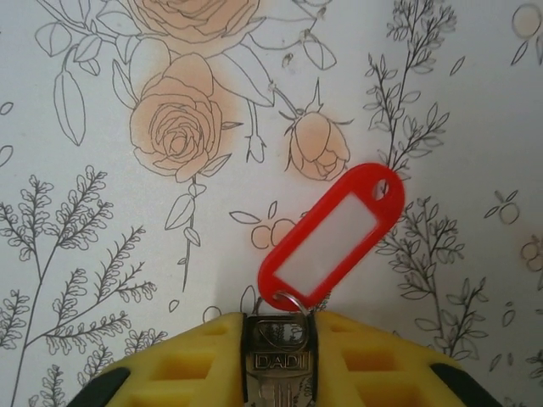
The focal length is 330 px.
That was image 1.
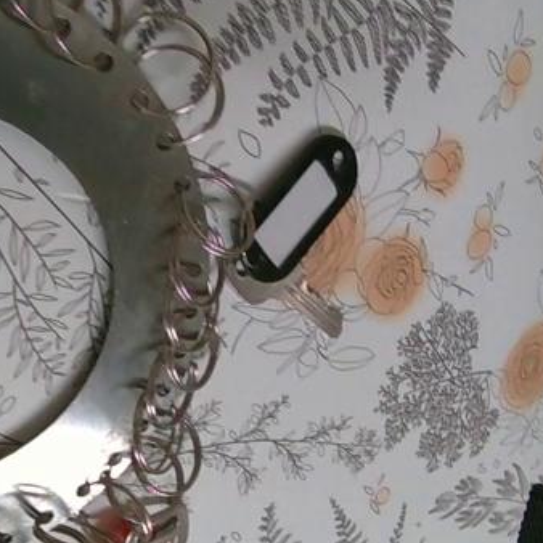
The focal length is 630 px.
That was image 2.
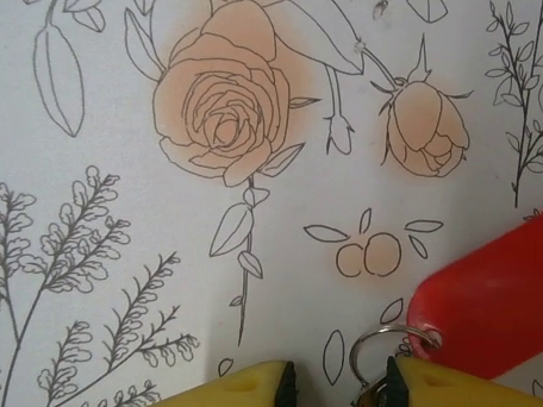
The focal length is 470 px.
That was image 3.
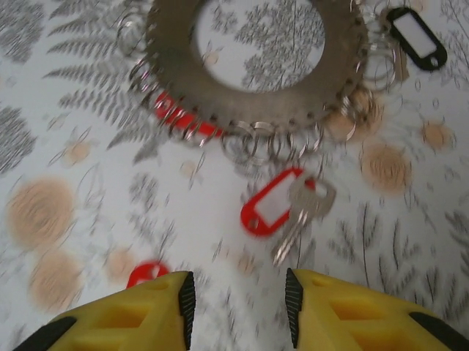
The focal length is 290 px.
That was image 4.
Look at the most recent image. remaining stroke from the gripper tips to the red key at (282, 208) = 7.0 cm
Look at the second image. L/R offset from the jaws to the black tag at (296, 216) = 2.3 cm to the right
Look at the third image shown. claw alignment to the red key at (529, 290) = 3.8 cm to the right / 1.7 cm up
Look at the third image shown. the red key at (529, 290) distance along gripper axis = 0.7 cm
